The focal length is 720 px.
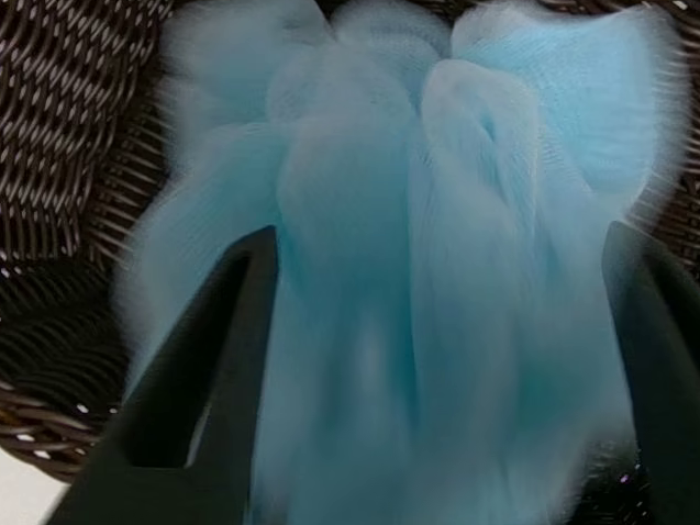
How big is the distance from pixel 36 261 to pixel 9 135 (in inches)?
1.90

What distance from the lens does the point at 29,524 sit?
0.962ft

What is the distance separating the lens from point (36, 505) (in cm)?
29.4

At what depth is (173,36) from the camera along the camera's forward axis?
0.310m

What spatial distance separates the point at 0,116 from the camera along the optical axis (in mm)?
261

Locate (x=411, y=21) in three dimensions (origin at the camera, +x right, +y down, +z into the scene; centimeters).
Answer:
(2.4, -9.4, 28.2)

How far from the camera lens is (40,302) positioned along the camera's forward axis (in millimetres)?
266

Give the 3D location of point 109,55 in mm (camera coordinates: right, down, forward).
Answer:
(-96, -83, 293)

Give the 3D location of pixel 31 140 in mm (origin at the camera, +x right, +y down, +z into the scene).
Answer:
(-120, -46, 276)

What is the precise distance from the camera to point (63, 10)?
26.9 centimetres

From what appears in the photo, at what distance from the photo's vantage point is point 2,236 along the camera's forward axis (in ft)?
0.889

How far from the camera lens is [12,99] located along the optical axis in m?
0.264

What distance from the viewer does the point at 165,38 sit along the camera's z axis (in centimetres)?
31.0
